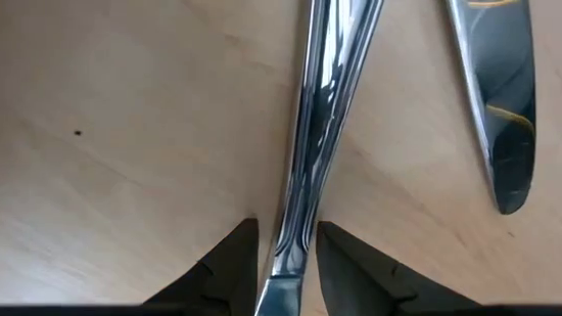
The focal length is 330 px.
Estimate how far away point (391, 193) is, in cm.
10.7
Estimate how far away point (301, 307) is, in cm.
12.2
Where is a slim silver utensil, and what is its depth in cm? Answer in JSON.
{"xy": [493, 27], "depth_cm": 8.2}
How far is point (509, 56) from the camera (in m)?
0.085
